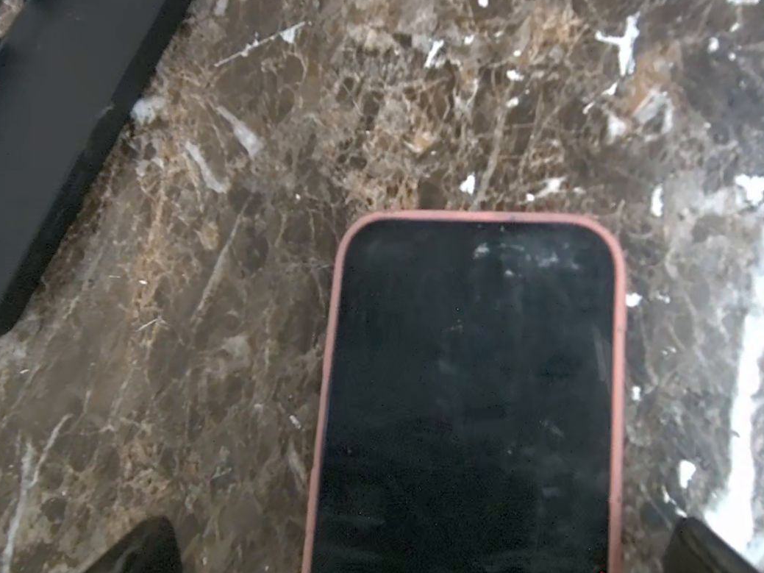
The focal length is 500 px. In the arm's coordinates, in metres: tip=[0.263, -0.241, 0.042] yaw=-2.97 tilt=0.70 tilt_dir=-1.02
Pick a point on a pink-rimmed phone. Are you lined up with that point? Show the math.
Pink-rimmed phone: pixel (460, 560)
Where the gripper would land if it went straight down: (450, 507)
Offset right in the picture: about 0.002 m
Offset up in the picture: about -0.011 m
Picture right, in the arm's axes = (cos(yaw), sin(yaw)) = (cos(-2.97), sin(-2.97)) = (-0.985, -0.171)
Picture up, in the arm's axes = (-sin(yaw), cos(yaw)) = (0.171, -0.985)
Move = offset right * picture right + offset up * picture up = 0.002 * (-0.985, -0.171) + (-0.011) * (0.171, -0.985) = (-0.004, 0.010) m
Goal = tip + move = (0.263, -0.241) + (-0.004, 0.010) = (0.259, -0.231) m
Distance to move = sqrt((-0.004)^2 + 0.010^2) = 0.011 m
Lined up (within 0.02 m)? 0.011 < 0.02, so yes
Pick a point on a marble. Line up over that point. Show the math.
Marble: pixel (484, 24)
Where the gripper would land if it went straight down: (450, 507)
Offset right in the picture: about 0.011 m
Offset up in the picture: about 0.121 m
Picture right, in the arm's axes = (cos(yaw), sin(yaw)) = (cos(-2.97), sin(-2.97)) = (-0.985, -0.171)
Picture up, in the arm's axes = (-sin(yaw), cos(yaw)) = (0.171, -0.985)
Move = offset right * picture right + offset up * picture up = 0.011 * (-0.985, -0.171) + 0.121 * (0.171, -0.985) = (0.010, -0.121) m
Goal = tip + move = (0.263, -0.241) + (0.010, -0.121) = (0.273, -0.362) m
Distance to move = sqrt(0.010^2 + (-0.121)^2) = 0.121 m
Lined up already (within 0.02 m)? 0.121 >= 0.02, so no
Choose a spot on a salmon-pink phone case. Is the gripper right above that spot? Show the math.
Salmon-pink phone case: pixel (587, 223)
Where the gripper would land if it went straight down: (450, 507)
Offset right in the picture: about 0.035 m
Offset up in the picture: about 0.062 m
Picture right, in the arm's axes = (cos(yaw), sin(yaw)) = (cos(-2.97), sin(-2.97)) = (-0.985, -0.171)
Picture up, in the arm's axes = (-sin(yaw), cos(yaw)) = (0.171, -0.985)
Move = offset right * picture right + offset up * picture up = 0.035 * (-0.985, -0.171) + 0.062 * (0.171, -0.985) = (-0.024, -0.067) m
Goal = tip + move = (0.263, -0.241) + (-0.024, -0.067) = (0.239, -0.308) m
Distance to move = sqrt((-0.024)^2 + (-0.067)^2) = 0.071 m
Lined up (within 0.02 m)? 0.071 >= 0.02, so no
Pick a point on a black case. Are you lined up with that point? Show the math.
Black case: pixel (43, 88)
Where the gripper would land if it went straight down: (450, 507)
Offset right in the picture: about -0.154 m
Offset up in the picture: about 0.126 m
Picture right, in the arm's axes = (cos(yaw), sin(yaw)) = (cos(-2.97), sin(-2.97)) = (-0.985, -0.171)
Picture up, in the arm's axes = (-sin(yaw), cos(yaw)) = (0.171, -0.985)
Move = offset right * picture right + offset up * picture up = -0.154 * (-0.985, -0.171) + 0.126 * (0.171, -0.985) = (0.173, -0.098) m
Goal = tip + move = (0.263, -0.241) + (0.173, -0.098) = (0.436, -0.339) m
Distance to move = sqrt(0.173^2 + (-0.098)^2) = 0.199 m
Lined up (within 0.02 m)? 0.199 >= 0.02, so no
